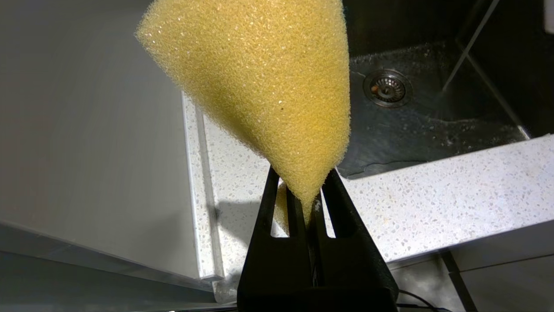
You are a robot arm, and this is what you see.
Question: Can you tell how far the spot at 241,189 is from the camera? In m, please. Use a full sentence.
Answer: Relative to the camera, the spot at 241,189 sits at a depth of 0.381m.

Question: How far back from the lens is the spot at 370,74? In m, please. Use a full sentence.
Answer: The picture puts the spot at 370,74 at a depth of 0.733m.

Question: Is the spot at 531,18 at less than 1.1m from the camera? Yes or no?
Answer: yes

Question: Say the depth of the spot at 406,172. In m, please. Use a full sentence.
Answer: From the look of it, the spot at 406,172 is 0.354m from the camera.

